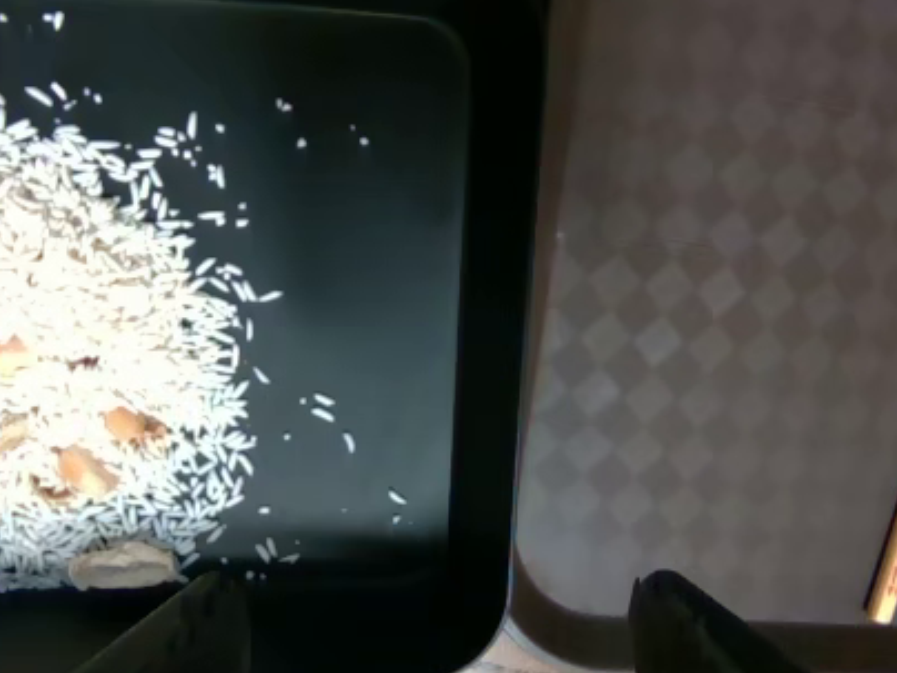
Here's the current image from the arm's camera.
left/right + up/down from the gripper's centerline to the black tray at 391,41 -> left: 1.1 cm / up: 6.2 cm
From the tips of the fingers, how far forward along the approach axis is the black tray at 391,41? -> roughly 14.2 cm
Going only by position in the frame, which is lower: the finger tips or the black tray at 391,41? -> the finger tips
